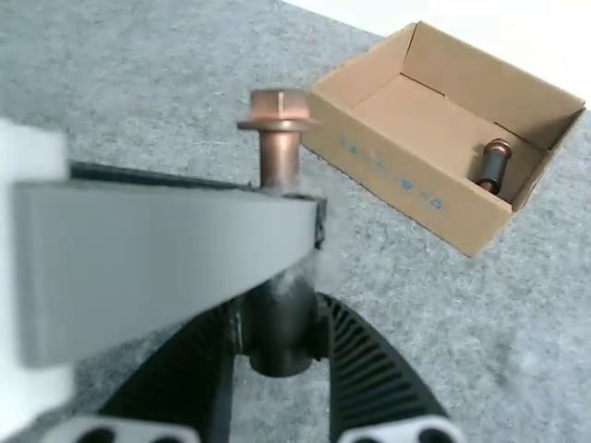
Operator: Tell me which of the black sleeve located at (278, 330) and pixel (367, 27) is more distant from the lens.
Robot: Pixel (367, 27).
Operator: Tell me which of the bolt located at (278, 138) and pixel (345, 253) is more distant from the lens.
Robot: Pixel (345, 253).
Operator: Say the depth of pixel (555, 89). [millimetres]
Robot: 319 millimetres.
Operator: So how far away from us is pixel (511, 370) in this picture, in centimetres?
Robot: 23.0 centimetres.
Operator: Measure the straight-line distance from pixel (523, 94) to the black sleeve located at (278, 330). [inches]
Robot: 12.6 inches.
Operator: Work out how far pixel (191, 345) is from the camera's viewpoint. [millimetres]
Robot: 97 millimetres.
